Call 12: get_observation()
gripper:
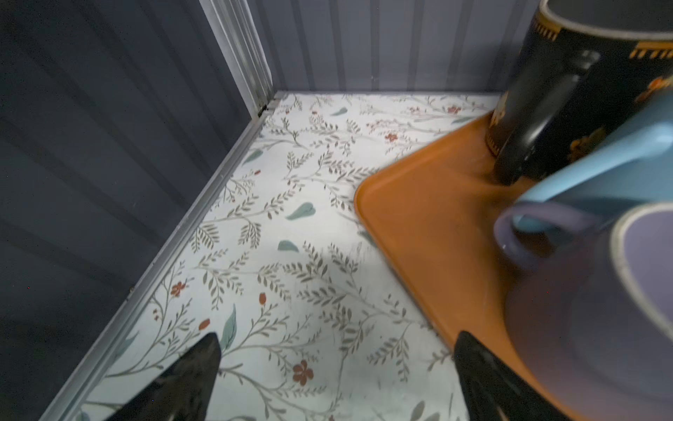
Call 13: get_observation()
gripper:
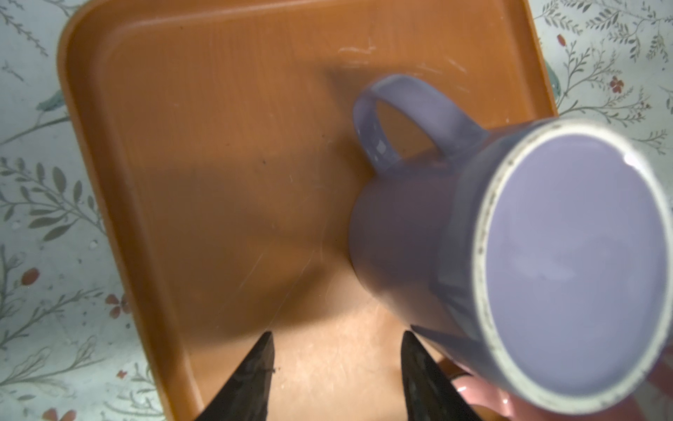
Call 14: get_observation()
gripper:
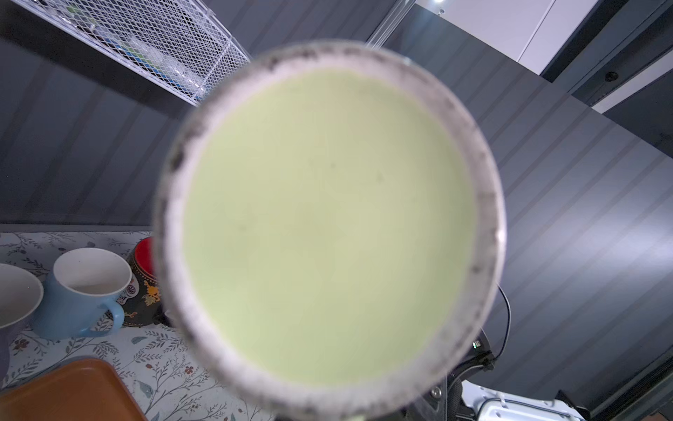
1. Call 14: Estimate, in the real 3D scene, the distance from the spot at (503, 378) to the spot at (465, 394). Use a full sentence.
The 3D distance between the spot at (503, 378) and the spot at (465, 394) comes to 42.2 cm.
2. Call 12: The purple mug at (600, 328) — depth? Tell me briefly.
The purple mug at (600, 328) sits 10.6 cm from the camera.
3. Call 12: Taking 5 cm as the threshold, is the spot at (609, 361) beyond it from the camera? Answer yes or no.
Yes.
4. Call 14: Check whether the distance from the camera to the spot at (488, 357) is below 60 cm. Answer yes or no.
Yes.
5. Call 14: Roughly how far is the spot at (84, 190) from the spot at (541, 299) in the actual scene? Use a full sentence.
The 3D distance between the spot at (84, 190) and the spot at (541, 299) comes to 102.7 cm.
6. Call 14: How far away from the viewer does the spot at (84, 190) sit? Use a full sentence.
The spot at (84, 190) lies at roughly 45.9 cm from the camera.
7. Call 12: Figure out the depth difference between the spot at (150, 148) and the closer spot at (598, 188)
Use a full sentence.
Relative to the camera, the spot at (150, 148) is deeper than the spot at (598, 188) by 13.0 cm.
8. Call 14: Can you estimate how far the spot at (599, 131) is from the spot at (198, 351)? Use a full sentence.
The vector from the spot at (198, 351) to the spot at (599, 131) has a length of 84.7 cm.
